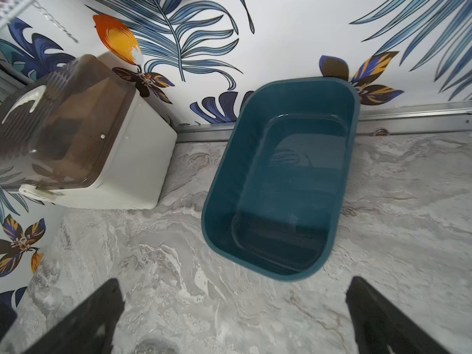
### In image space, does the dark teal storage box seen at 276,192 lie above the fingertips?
yes

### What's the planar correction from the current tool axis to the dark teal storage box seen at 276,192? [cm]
5.5 right / 10.5 down

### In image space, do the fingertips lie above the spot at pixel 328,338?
yes

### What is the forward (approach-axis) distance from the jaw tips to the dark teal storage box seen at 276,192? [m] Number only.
0.224

